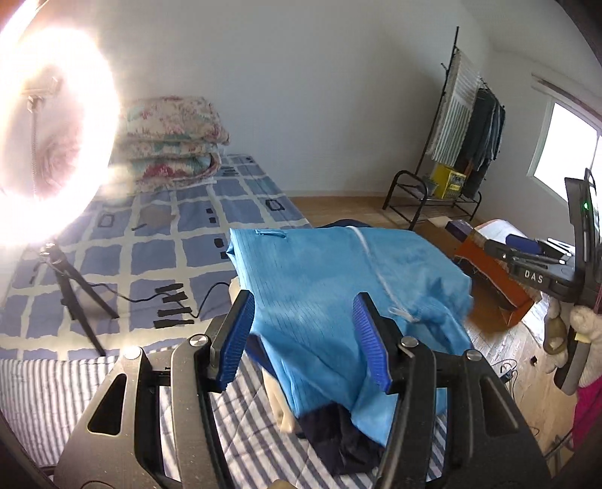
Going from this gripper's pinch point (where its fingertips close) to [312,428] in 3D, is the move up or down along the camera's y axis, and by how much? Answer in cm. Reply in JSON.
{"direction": "down", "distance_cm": 15.7}

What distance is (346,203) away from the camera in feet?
5.583

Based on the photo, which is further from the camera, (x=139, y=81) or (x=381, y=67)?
(x=381, y=67)

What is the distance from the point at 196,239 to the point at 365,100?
1271 mm

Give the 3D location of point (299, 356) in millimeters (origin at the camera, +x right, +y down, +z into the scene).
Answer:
(-2, 97, 177)

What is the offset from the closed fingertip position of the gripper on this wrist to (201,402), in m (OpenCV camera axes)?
(-0.028, 0.010, -0.082)

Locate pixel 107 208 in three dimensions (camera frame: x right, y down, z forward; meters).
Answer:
(-0.638, -0.100, 0.564)

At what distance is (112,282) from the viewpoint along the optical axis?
378mm

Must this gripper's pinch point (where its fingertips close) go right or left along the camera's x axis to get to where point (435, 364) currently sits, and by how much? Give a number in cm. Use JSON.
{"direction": "right", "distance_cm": 4.5}

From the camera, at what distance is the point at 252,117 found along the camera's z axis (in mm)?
1036

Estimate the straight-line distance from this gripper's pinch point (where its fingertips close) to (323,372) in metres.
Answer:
0.095

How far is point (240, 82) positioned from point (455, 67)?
147.3 cm

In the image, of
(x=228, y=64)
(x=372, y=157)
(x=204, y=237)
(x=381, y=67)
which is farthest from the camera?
(x=372, y=157)

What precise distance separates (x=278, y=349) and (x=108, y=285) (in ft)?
1.447

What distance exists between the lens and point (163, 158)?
2.220 ft

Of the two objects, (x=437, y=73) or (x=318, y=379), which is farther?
(x=437, y=73)

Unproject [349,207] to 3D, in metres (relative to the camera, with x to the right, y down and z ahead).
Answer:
(0.343, -0.233, 1.663)

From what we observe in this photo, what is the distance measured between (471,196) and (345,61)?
178.2cm

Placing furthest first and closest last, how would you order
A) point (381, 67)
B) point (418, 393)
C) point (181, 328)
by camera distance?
point (381, 67)
point (181, 328)
point (418, 393)

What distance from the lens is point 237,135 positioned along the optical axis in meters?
1.061

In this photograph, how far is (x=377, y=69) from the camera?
109.8cm

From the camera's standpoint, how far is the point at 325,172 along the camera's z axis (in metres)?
1.449

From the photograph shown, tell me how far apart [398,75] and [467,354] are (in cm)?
168.7

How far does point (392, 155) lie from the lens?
1602mm

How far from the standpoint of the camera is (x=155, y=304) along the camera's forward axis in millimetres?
383

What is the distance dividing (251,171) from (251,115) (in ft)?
1.031
